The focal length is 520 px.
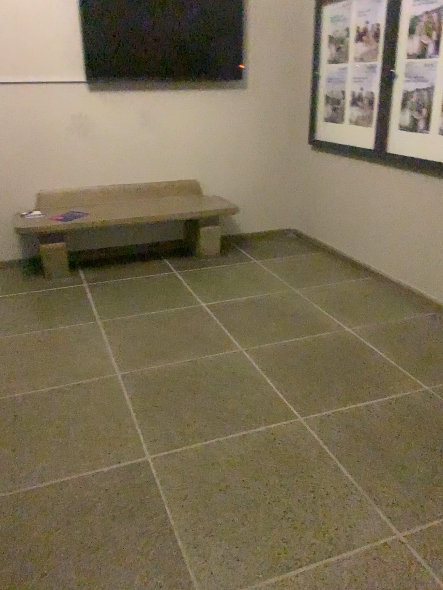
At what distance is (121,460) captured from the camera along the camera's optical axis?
2092mm

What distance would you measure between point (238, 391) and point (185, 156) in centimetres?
253

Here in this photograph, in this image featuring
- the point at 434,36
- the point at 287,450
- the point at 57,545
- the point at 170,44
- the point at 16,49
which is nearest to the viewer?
the point at 57,545

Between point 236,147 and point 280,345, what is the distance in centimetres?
225

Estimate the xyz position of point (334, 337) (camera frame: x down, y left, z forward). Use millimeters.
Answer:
(253, -667, 3063)

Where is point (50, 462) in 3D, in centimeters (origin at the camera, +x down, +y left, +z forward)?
(67, 68, 208)

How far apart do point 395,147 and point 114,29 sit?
2.23m

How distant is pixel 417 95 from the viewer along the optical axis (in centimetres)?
321

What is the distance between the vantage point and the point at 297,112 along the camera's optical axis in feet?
15.1

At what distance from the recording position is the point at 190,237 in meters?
4.49

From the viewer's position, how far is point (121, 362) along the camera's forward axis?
2.81 m

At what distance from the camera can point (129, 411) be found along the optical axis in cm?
240

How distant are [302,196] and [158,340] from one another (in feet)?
7.95

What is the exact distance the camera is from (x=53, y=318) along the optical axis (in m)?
3.35

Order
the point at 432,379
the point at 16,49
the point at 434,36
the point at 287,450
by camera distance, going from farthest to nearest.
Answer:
the point at 16,49, the point at 434,36, the point at 432,379, the point at 287,450

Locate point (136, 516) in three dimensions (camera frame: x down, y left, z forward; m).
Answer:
(0.77, 0.30, 1.82)

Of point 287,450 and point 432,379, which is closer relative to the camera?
point 287,450

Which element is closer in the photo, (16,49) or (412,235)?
(412,235)

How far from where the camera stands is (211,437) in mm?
2221

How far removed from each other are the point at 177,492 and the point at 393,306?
2133mm

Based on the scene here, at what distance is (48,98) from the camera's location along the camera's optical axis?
3900mm

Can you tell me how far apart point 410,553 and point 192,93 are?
12.1 feet

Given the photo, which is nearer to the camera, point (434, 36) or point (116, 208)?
point (434, 36)
